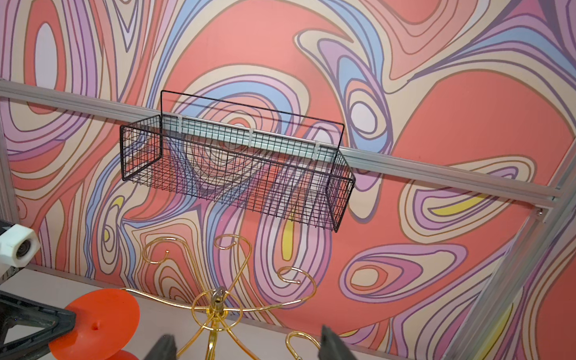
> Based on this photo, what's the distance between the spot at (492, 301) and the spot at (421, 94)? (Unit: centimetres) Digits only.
46.3
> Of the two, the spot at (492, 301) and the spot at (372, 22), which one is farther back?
spot at (492, 301)
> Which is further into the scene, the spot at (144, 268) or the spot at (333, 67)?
spot at (144, 268)
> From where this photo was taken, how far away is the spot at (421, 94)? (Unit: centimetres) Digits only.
57.1
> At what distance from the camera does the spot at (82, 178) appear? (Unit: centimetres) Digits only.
60.2
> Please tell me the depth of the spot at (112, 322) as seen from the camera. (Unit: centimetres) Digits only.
22.5
